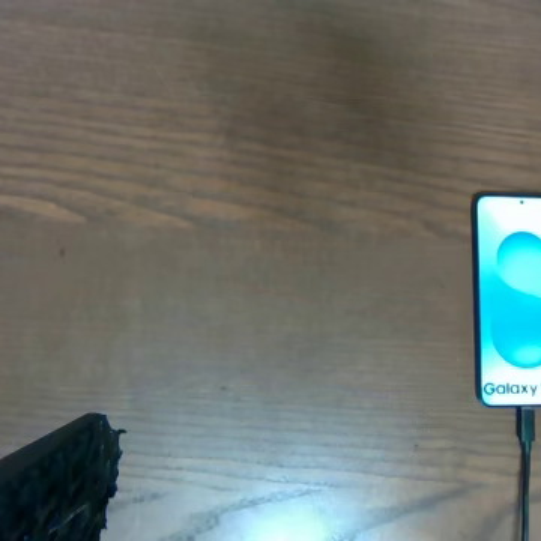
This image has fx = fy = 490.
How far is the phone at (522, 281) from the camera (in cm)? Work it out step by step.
Physical size ≈ 15.7 cm
Opposite edges: (520, 194), (526, 405)
Size in pixels = √((526 - 520)² + (405 - 194)²) = 211 px
Depth = focal length × physical size / size in pixels = 490 × 15.7 / 211 = 36.5 cm
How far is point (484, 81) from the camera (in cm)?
38.8
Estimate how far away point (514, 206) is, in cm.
37.0
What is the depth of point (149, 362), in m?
0.330
